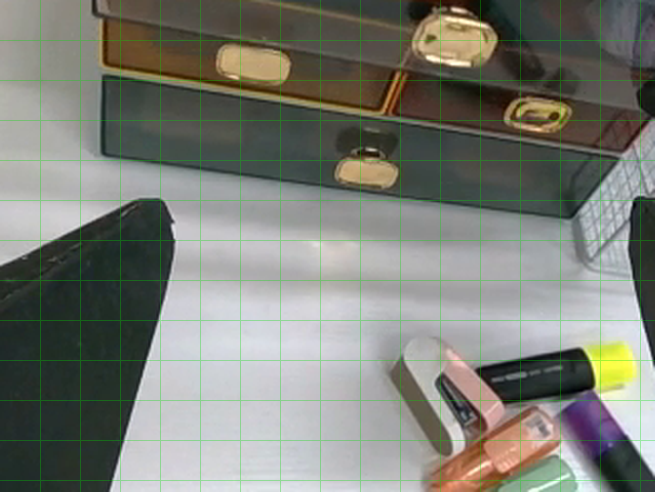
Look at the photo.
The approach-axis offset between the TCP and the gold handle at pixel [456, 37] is 21.5 cm.
